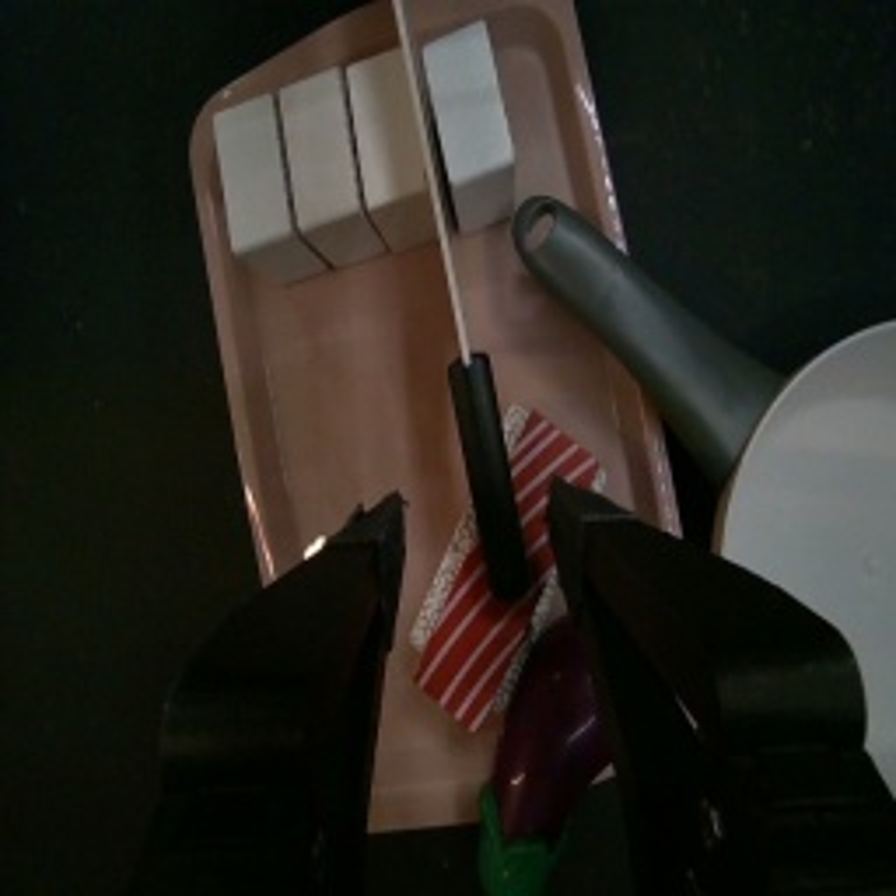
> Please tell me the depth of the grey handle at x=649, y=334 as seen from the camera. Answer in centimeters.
16.8 centimeters
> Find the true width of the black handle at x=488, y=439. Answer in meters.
0.011 meters
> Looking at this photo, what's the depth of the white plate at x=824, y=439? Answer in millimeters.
175 millimeters
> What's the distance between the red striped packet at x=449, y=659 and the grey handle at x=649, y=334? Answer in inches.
3.8 inches
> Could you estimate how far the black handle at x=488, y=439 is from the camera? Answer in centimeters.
15.1 centimeters
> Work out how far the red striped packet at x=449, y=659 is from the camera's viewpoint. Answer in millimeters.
171 millimeters
